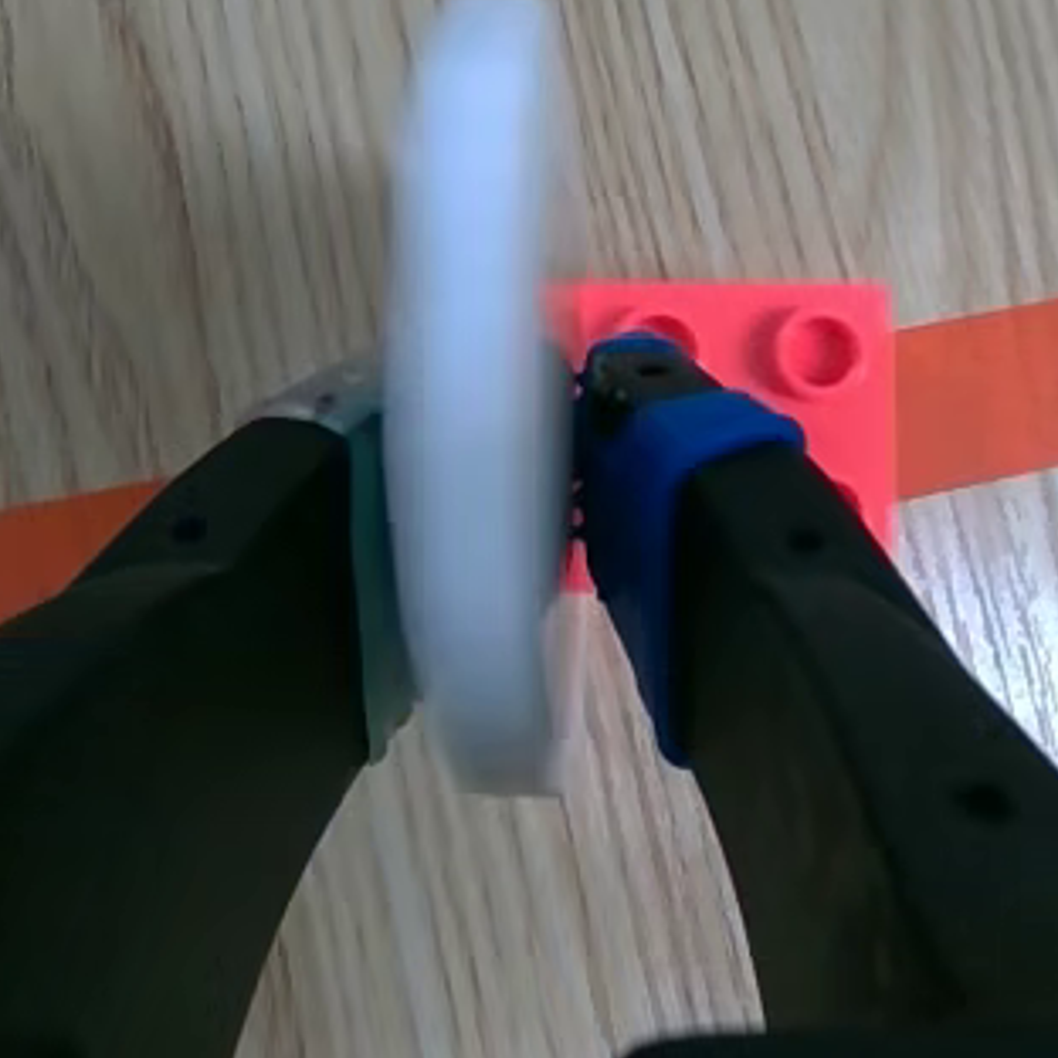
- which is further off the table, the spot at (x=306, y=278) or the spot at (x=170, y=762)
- The spot at (x=170, y=762).
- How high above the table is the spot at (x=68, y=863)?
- ~8 centimeters.
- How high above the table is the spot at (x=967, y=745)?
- ~9 centimeters.
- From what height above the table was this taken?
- ~16 centimeters.
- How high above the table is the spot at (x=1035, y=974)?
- ~10 centimeters.
